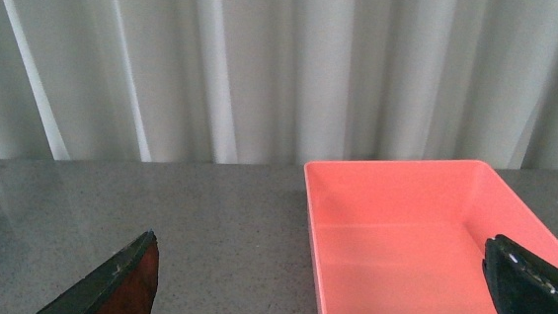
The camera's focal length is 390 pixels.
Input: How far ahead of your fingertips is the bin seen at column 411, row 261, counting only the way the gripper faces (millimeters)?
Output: 286 mm
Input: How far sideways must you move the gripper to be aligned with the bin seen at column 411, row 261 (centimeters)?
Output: right 15.3 cm
